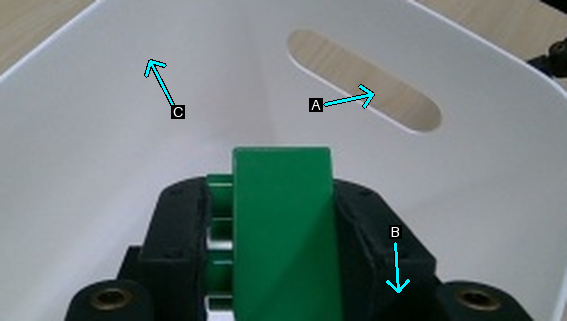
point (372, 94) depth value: 385 mm
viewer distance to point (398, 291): 77 mm
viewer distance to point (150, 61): 233 mm
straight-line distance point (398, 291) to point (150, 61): 187 mm
